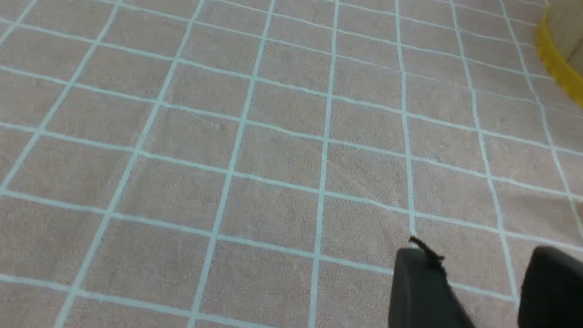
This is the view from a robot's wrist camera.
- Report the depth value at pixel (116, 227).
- That's 23.8 cm.
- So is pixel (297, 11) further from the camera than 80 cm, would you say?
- No.
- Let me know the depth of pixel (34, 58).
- Roughly 30.2 cm from the viewpoint.
